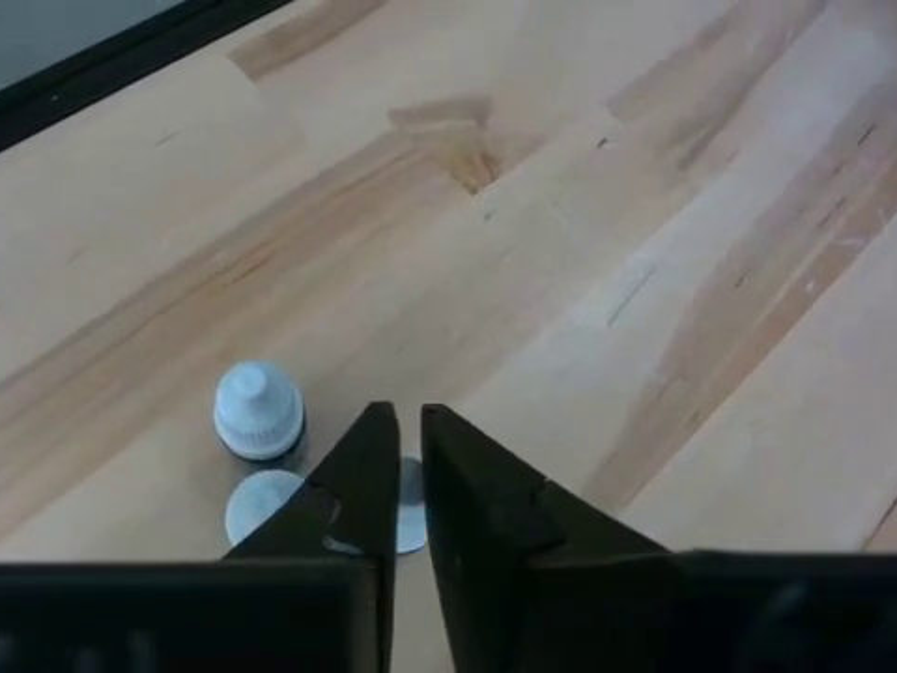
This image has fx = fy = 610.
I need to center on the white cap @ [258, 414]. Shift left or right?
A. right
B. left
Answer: B
